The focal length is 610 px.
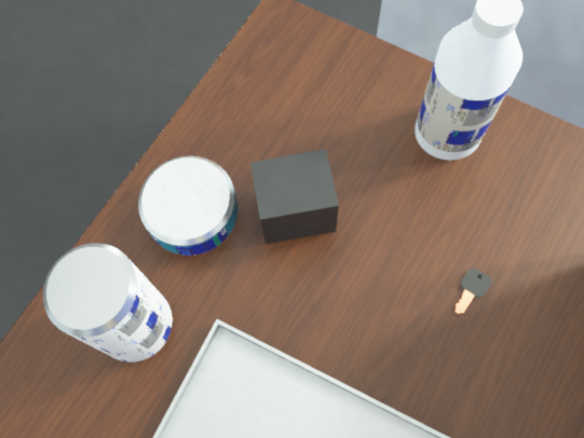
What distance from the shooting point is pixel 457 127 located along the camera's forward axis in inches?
20.21

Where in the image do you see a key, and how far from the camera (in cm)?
[472, 288], 51.8 cm

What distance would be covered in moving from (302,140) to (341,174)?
1.97 inches

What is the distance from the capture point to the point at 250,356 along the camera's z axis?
0.50m

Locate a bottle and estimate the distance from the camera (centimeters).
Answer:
(471, 78), 45.5 centimeters

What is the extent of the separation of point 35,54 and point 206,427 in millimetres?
1382

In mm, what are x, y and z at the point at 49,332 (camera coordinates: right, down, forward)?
(-212, 99, 517)

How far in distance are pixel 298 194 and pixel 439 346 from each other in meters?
0.17

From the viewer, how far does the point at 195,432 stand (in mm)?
482

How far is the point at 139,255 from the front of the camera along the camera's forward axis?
1.774ft

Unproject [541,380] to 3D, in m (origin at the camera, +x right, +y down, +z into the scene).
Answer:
(0.194, 0.126, 0.494)

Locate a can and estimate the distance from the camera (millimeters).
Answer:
(188, 205), 519 millimeters

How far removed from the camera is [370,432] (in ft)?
1.57

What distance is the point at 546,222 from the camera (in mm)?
541

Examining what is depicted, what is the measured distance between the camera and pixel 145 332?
0.45 m

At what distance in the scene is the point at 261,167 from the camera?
0.50 metres
